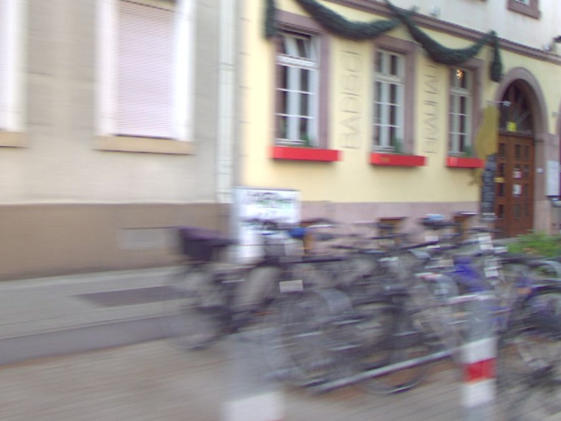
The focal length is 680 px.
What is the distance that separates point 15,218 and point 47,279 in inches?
31.2

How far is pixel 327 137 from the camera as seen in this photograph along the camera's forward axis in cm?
1164

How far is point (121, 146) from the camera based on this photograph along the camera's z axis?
8.82m

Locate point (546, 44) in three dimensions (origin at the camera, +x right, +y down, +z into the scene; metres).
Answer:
(6.37, -3.85, 16.78)

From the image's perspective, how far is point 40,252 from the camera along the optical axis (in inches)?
318

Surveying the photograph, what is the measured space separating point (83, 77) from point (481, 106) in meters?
9.48

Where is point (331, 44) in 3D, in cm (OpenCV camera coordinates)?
(86, -271, 1159)

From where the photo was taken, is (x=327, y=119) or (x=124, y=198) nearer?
(x=124, y=198)

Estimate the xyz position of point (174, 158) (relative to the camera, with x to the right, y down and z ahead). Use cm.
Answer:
(-149, -69, 947)

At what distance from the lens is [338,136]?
11830mm

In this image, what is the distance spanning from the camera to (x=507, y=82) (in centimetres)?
1803

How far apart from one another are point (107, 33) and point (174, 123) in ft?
5.20

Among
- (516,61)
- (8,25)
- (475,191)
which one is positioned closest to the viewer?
(8,25)

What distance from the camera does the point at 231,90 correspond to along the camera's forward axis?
10.1 meters

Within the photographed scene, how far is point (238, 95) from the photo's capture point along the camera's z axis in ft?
33.5

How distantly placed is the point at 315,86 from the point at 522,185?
7532 mm

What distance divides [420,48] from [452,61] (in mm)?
1110

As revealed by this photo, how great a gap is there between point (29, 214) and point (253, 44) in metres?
4.36

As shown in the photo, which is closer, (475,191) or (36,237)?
(36,237)

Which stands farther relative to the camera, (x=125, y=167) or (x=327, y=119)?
(x=327, y=119)

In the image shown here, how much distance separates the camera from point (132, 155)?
9.01 m

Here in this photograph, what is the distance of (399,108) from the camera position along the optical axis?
13.3 metres

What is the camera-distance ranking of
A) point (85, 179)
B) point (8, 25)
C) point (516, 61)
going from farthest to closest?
point (516, 61), point (85, 179), point (8, 25)
